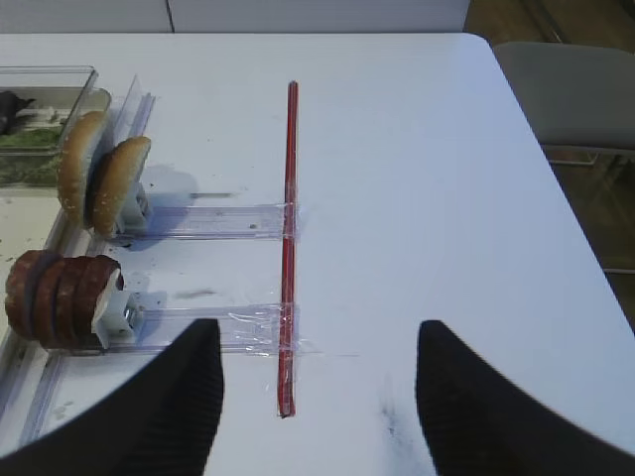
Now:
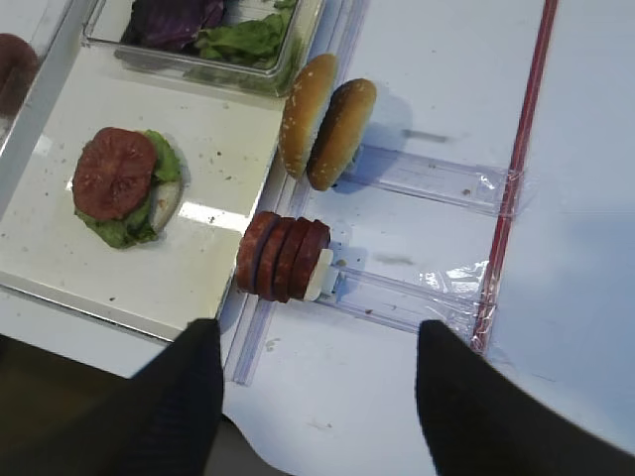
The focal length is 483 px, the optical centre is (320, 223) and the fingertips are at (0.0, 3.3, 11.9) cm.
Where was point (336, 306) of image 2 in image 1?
[138, 349]
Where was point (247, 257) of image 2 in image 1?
[19, 281]
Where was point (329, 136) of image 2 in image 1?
[107, 168]
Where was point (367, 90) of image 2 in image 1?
[141, 138]
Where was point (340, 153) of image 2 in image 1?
[119, 180]
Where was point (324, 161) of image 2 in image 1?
[104, 191]
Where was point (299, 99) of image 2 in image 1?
[71, 135]
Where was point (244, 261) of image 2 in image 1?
[15, 286]
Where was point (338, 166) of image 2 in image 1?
[119, 194]
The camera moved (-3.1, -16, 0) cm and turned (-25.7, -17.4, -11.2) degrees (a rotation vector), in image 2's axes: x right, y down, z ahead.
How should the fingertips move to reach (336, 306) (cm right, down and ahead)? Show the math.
In image 1: (138, 349)
Lens distortion: small
Corrected for the turn = (138, 349) rotated by (25.7, 17.4, 11.2) degrees = (296, 106)
Parallax in y = 106 - 306 = -200 px
Pixels from centre = 106 - 223 = -117 px
Depth = (focal length * move down - pixels from centre * move ahead) / parallax = (483 * (-16) - (-117) * 0) / (-200) = (-7728 - 0) / (-200) = -7728 / (-200) = 38.6 cm
Right of the camera = (x - centre x) * depth / focal length = (336 - 320) * 38.6 / 483 = 1.3 cm
Down from the camera = (y - centre y) * depth / focal length = (306 - 223) * 38.6 / 483 = 6.6 cm
From the fingertips = (right, down, depth) - fingertips = (1.3, 6.6, 38.6) - (0.0, 3.3, 11.9) = (1.3, 3.3, 26.7) cm
Would the fingertips close on that exact spot? no
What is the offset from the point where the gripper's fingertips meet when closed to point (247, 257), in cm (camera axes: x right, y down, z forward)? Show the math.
In image 1: (19, 281)
Lens distortion: small
Corrected for the turn = (19, 281) rotated by (25.7, 17.4, 11.2) degrees = (198, 21)
Parallax in y = 21 - 257 = -236 px
Pixels from centre = 21 - 223 = -202 px
Depth = (focal length * move down - pixels from centre * move ahead) / parallax = (483 * (-16) - (-202) * 0) / (-236) = (-7728 - 0) / (-236) = -7728 / (-236) = 32.7 cm
Right of the camera = (x - centre x) * depth / focal length = (247 - 320) * 32.7 / 483 = -4.9 cm
Down from the camera = (y - centre y) * depth / focal length = (257 - 223) * 32.7 / 483 = 2.3 cm
From the fingertips = (right, down, depth) - fingertips = (-4.9, 2.3, 32.7) - (0.0, 3.3, 11.9) = (-4.9, -1.0, 20.8) cm
Would the fingertips close on that exact spot? no
